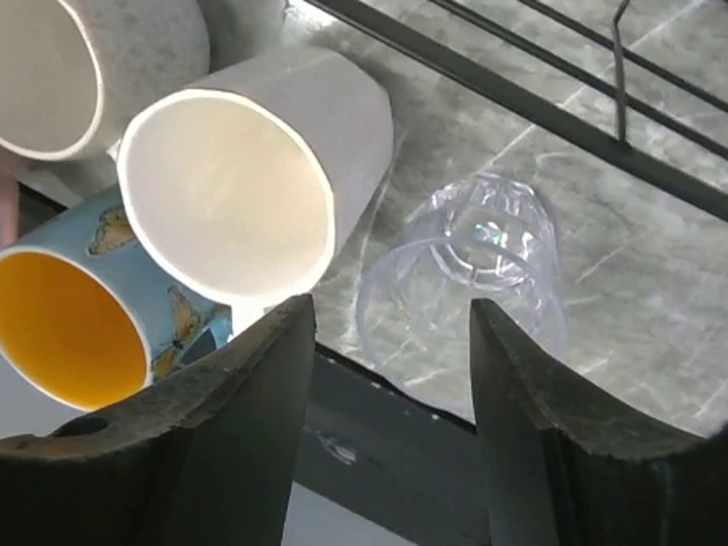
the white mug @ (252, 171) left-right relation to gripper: left
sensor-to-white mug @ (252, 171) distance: 25.8 cm
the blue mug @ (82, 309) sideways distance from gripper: 15.6 cm to the left
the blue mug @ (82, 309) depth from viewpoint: 31.1 cm
